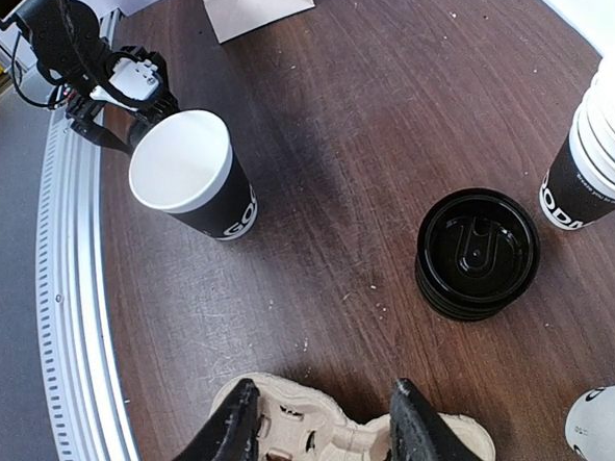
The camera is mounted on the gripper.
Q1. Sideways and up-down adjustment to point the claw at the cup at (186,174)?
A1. Left: 3.8 inches / up: 0.5 inches

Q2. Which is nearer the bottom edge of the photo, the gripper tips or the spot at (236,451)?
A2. The spot at (236,451)

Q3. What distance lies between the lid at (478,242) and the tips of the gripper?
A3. About 7.5 inches

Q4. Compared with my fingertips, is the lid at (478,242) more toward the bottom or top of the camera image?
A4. Top

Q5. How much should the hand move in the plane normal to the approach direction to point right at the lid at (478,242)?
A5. Right: 4.5 inches / down: 1.3 inches

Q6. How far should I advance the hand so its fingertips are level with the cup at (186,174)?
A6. About 6.7 inches

